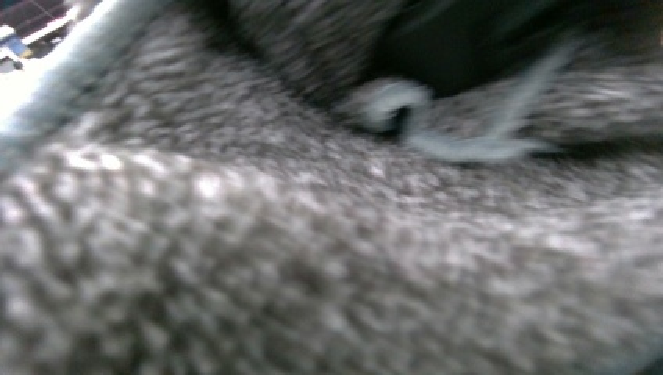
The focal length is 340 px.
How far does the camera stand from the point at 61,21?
1380 millimetres

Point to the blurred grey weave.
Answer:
(313, 258)
